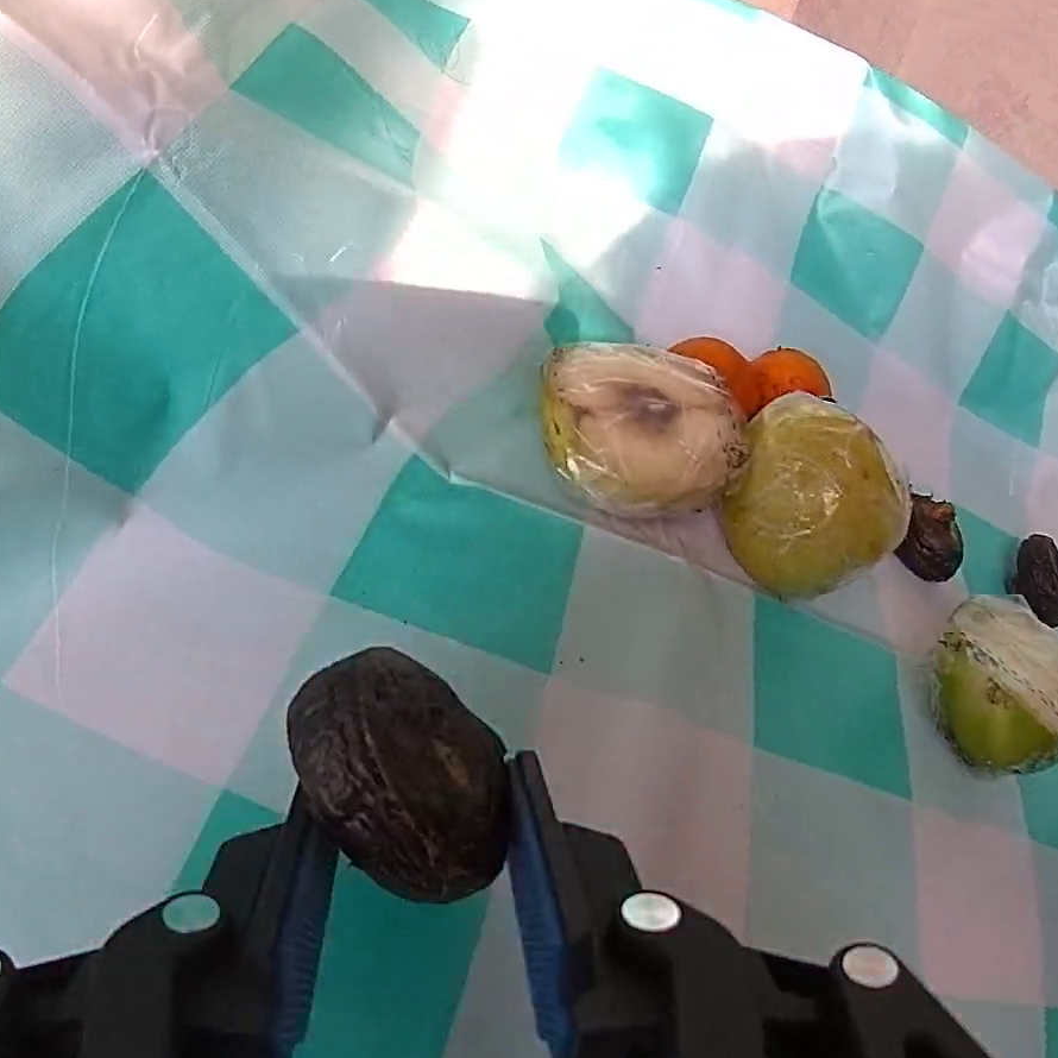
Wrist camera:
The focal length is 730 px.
Planning a pinch grasp on the dark brown fruit at (405, 778): how wide is it? The physical width of the dark brown fruit at (405, 778) comes out to 41 mm.
how far away is the small dark fruit at (934, 547) from the camera in this shot In this image, the depth of the small dark fruit at (934, 547) is roughly 247 mm.
